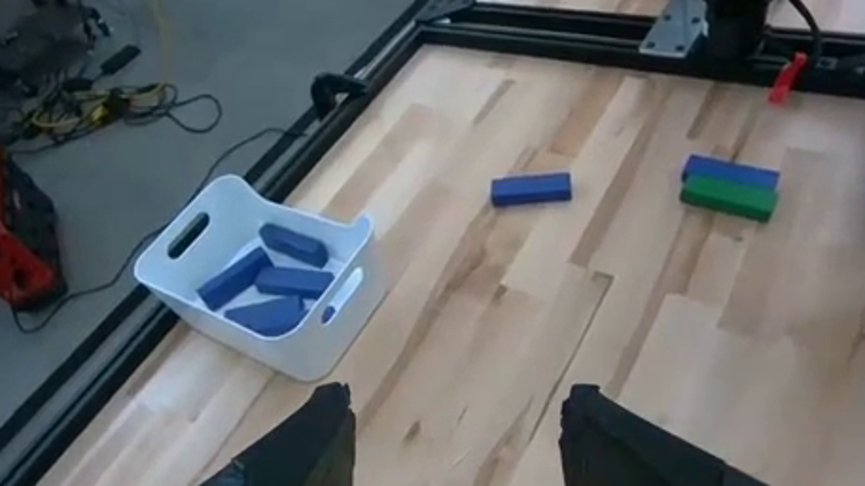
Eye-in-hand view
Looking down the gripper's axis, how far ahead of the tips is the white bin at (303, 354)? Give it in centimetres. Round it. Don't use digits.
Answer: thirty-five centimetres
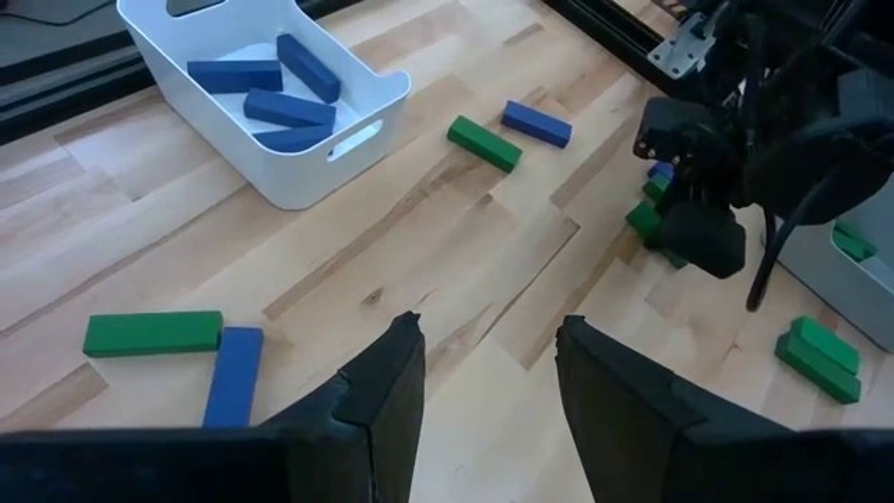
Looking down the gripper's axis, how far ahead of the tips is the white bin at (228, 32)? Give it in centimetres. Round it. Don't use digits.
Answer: thirty-six centimetres
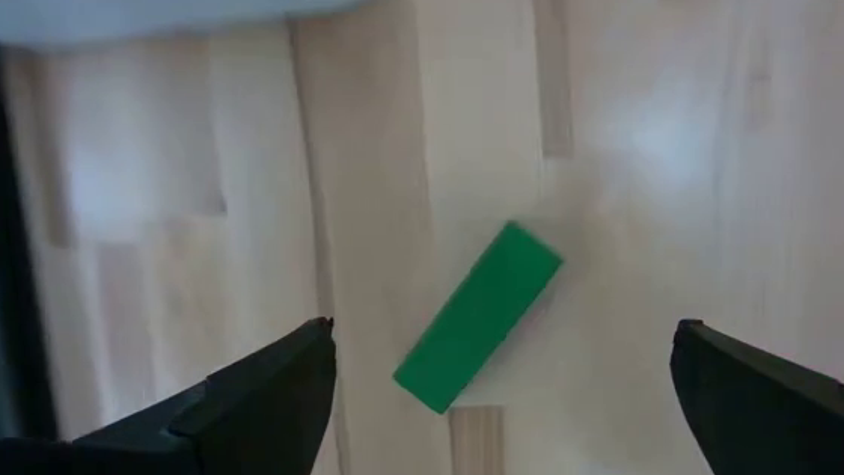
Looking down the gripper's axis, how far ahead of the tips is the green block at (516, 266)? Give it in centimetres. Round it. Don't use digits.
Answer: seven centimetres
